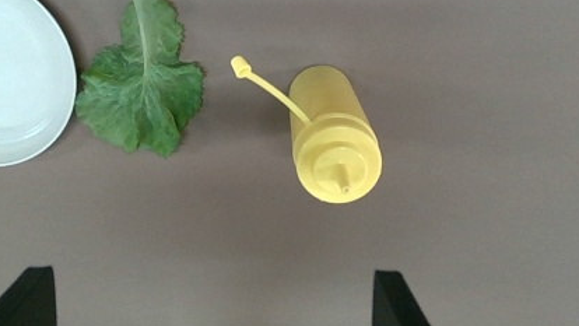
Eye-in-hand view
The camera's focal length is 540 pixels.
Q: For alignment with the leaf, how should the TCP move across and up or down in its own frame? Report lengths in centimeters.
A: 10 centimeters to the left and 1 centimeter up
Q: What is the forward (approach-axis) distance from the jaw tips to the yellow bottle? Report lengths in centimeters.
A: 21 centimeters
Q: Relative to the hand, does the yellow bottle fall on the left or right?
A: right
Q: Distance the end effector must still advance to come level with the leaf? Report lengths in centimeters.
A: 37 centimeters
